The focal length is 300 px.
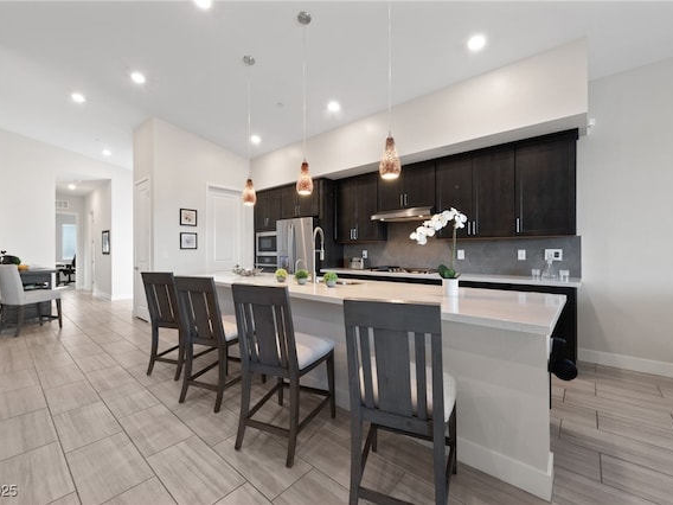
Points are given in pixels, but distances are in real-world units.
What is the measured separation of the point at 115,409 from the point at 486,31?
166 inches

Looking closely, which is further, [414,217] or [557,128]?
[414,217]

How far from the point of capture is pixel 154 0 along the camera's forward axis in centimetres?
261

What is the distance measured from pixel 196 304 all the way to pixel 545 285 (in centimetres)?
319

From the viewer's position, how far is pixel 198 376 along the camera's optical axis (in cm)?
246

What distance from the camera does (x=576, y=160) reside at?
10.2 feet

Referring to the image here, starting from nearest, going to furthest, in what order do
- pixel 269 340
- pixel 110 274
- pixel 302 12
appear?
pixel 269 340 < pixel 302 12 < pixel 110 274

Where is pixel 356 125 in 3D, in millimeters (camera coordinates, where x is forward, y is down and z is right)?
(4192, -1791, 270)

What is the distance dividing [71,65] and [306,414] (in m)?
4.97

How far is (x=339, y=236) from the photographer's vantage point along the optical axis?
4.90 m

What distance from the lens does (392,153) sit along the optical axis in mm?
2136

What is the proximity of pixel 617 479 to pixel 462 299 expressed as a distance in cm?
115

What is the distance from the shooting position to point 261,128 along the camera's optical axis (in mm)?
4702

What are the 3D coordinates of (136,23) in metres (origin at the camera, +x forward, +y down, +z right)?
(2.88, -2.26, -1.97)

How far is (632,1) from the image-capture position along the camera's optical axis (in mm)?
2259

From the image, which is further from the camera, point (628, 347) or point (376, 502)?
point (628, 347)

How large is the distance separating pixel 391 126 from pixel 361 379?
10.8 feet

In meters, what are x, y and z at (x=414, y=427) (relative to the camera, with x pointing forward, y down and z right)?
(1.22, 0.71, 0.32)

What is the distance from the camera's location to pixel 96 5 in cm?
273

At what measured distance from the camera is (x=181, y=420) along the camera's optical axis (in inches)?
80.6

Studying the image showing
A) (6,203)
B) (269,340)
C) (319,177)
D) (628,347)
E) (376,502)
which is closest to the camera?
(376,502)

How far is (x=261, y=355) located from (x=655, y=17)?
3870 mm

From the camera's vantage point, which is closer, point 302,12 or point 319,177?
point 302,12
